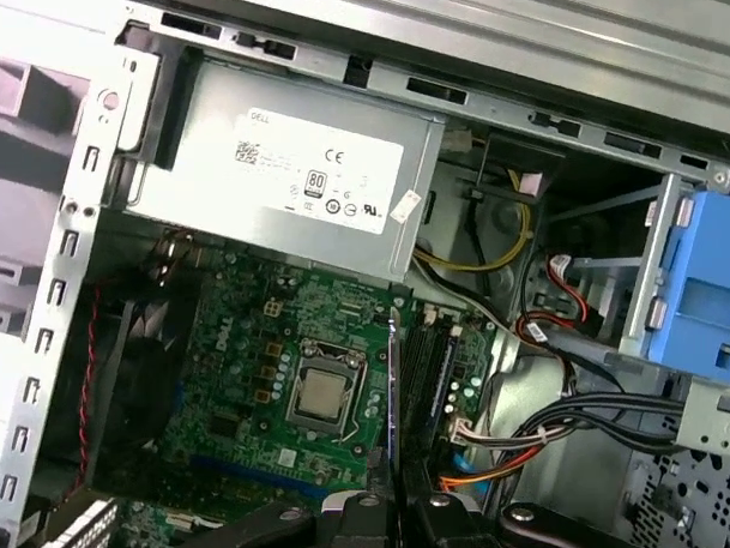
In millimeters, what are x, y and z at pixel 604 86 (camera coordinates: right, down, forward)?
(104, -81, 206)

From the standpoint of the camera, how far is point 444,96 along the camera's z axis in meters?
0.214

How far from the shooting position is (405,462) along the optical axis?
139 mm

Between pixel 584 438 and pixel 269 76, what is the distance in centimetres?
35.9

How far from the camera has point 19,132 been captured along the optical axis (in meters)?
0.365

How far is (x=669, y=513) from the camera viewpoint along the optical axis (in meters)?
0.337

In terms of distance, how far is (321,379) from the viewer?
0.356 m

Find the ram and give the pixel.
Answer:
[392,385]

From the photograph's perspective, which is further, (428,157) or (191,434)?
(191,434)

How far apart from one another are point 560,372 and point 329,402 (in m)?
0.186

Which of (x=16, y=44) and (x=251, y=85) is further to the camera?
(x=16, y=44)

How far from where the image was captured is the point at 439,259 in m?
0.341

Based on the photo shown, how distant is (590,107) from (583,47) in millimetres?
26

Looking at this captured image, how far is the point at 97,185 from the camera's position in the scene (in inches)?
8.10

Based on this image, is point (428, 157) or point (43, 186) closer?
point (428, 157)

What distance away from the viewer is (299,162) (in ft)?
0.722

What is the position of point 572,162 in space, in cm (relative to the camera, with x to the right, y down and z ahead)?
(10.7, -5.7, 24.4)

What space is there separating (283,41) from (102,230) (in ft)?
0.383
